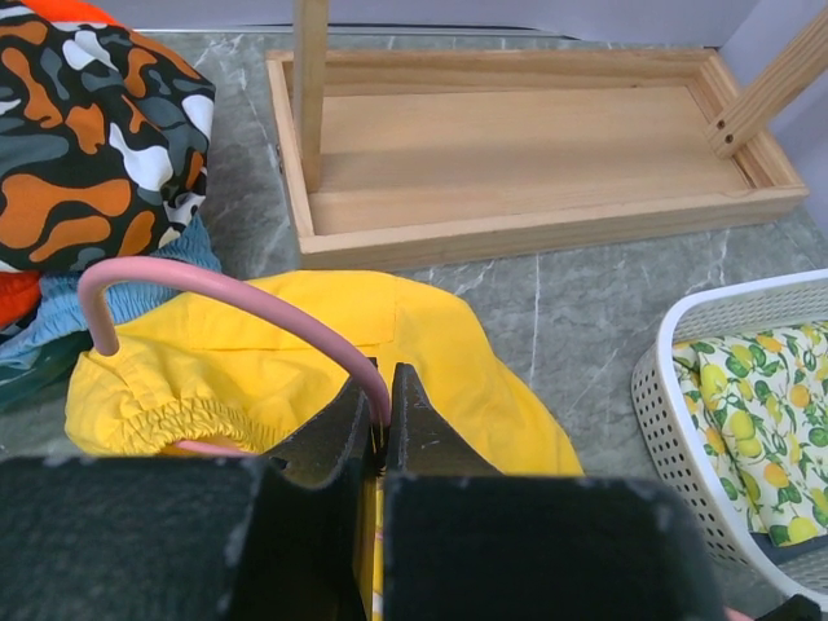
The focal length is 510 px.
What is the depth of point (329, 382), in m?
0.313
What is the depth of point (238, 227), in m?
0.465
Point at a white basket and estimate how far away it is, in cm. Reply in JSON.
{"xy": [785, 300], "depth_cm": 46.2}
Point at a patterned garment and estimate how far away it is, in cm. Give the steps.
Location: (763, 381)
Endpoints: (756, 333), (756, 510)
Size in pixels = 510 - 333 = 177 px
Actual size ≈ 16.0 cm
Distance = focal length * actual size / size in pixels = 510 * 16.0 / 177 = 46.1 cm
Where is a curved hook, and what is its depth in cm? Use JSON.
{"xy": [176, 274], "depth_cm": 10.1}
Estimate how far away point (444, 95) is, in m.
0.580
